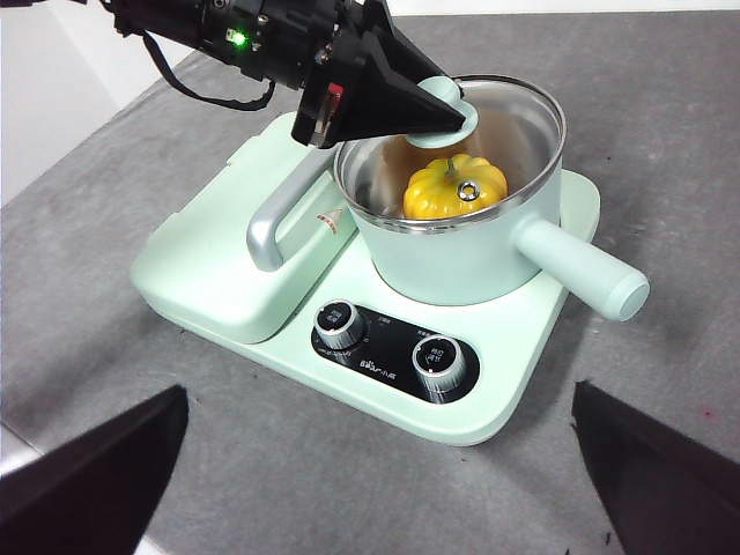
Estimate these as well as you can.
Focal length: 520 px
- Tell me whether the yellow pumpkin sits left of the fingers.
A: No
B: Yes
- A
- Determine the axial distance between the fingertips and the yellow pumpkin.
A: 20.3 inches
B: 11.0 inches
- B
